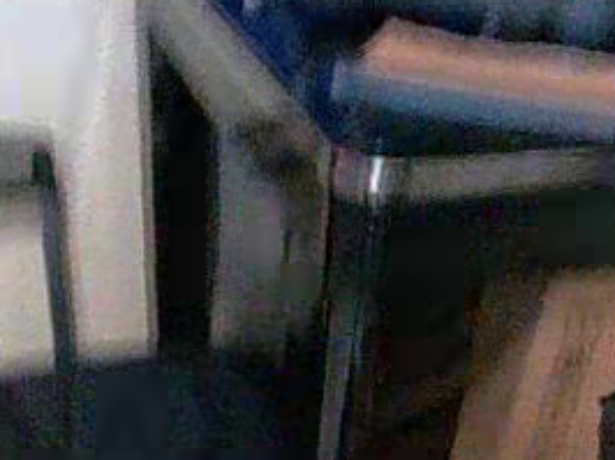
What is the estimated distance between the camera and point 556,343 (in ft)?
1.719

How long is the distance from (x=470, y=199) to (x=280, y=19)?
0.814 ft

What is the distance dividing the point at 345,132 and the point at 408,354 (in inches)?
4.69

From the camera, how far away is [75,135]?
1.054 metres

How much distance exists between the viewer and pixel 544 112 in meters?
0.483

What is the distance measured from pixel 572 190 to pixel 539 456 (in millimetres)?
182

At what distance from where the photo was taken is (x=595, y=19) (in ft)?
1.828

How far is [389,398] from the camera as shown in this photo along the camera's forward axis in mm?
494

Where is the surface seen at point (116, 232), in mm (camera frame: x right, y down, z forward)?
(-233, 4, 1111)

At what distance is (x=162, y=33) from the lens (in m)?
0.871

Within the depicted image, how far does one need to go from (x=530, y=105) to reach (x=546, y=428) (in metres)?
0.194

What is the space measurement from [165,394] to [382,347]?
1.641 ft

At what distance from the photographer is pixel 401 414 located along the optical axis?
0.500 metres

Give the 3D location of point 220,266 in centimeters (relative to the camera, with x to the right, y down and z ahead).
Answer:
(-10.8, 4.6, 112.6)

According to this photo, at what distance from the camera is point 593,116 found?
0.479 m

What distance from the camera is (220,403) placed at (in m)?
0.918

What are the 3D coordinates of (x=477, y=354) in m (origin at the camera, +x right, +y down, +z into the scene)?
(0.092, 0.069, 0.513)
